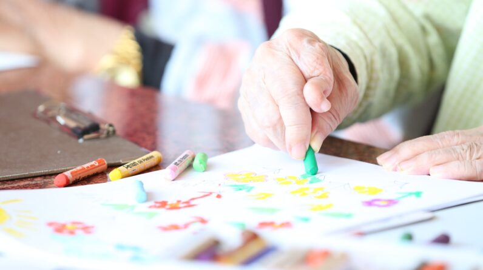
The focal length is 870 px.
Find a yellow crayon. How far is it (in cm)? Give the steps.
Position in the image: (136, 166)
Edge pixels: (109, 178), (162, 155)
Span in the image = √((162 - 109)² + (178 - 155)²) = 58 px
True span ≈ 4.7 cm
Distance = focal length × true span / span in the image = 870 × 4.7 / 58 = 70.5 cm
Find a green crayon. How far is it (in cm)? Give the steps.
Position in the image: (310, 162)
Edge pixels: (309, 146), (312, 175)
Span in the image = √((312 - 309)² + (175 - 146)²) = 29 px
True span ≈ 2.3 cm
Distance = focal length × true span / span in the image = 870 × 2.3 / 29 = 69.0 cm
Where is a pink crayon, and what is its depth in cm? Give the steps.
Position in the image: (179, 165)
Edge pixels: (166, 178), (193, 151)
Span in the image = √((193 - 166)² + (178 - 151)²) = 38 px
True span ≈ 3.1 cm
Distance = focal length × true span / span in the image = 870 × 3.1 / 38 = 71.0 cm
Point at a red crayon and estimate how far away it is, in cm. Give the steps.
Position in the image: (81, 172)
Edge pixels: (53, 182), (107, 162)
Span in the image = √((107 - 53)² + (182 - 162)²) = 58 px
True span ≈ 4.6 cm
Distance = focal length × true span / span in the image = 870 × 4.6 / 58 = 69.0 cm
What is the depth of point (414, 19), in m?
0.902
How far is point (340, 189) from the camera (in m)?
0.672
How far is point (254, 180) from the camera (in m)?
0.694
